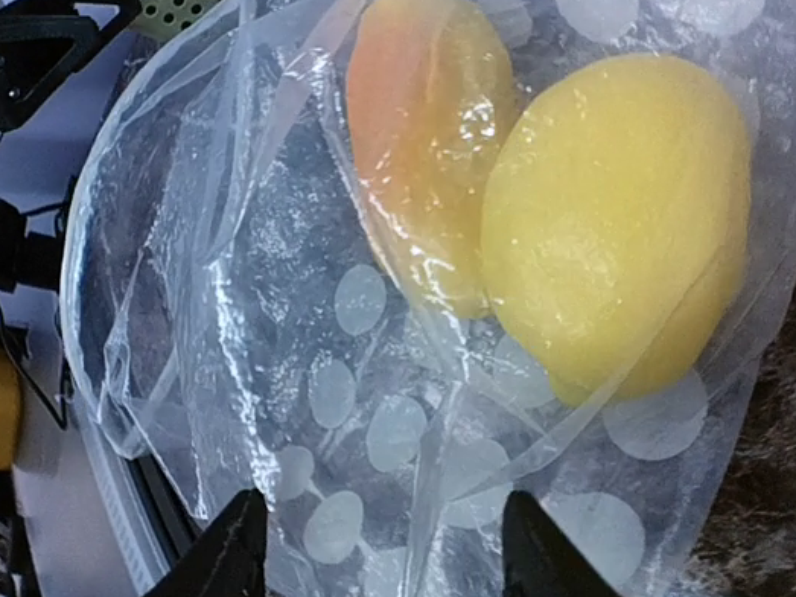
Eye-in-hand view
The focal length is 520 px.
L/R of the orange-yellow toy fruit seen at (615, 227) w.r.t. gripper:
right
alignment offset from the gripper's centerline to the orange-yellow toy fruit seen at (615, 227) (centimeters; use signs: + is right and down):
4.4, -5.1
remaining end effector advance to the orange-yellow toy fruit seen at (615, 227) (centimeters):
2.4
